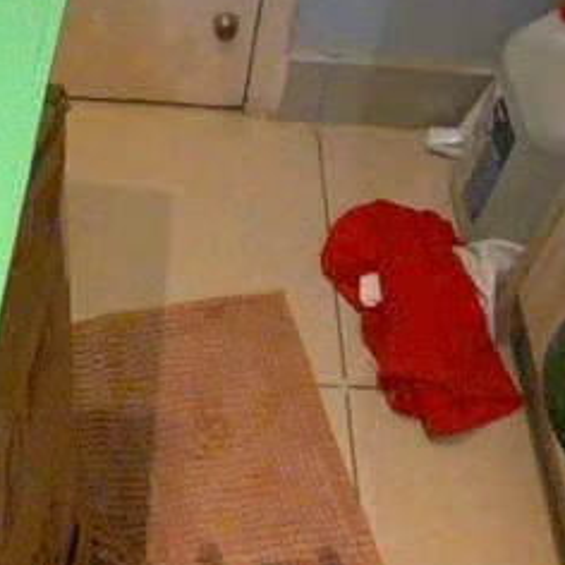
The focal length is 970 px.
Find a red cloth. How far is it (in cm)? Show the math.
Position in the image: (441, 369)
Opposite edges: (365, 203), (475, 424)
Apparent size = sqrt((475 - 365)**2 + (424 - 203)**2) = 247 px
Real size ~ 25.2 cm
Depth = focal length * real size / apparent size = 970 * 25.2 / 247 = 99.0 cm
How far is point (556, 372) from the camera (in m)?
0.10
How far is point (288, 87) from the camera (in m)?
1.09
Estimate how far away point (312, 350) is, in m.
0.95
